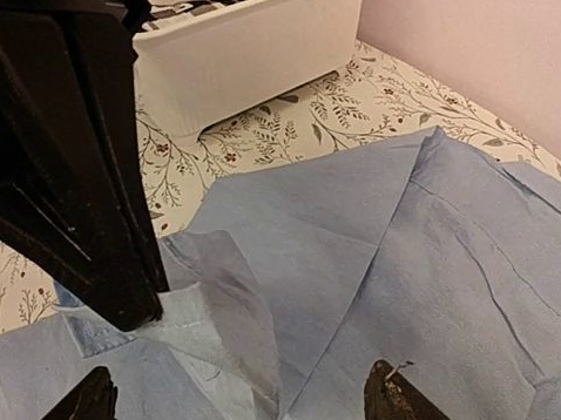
forward TCP travel left to the bin near (256, 31) = 0.377 m
the bin near (256, 31) horizontal offset from tool tip = right: 0.024 m
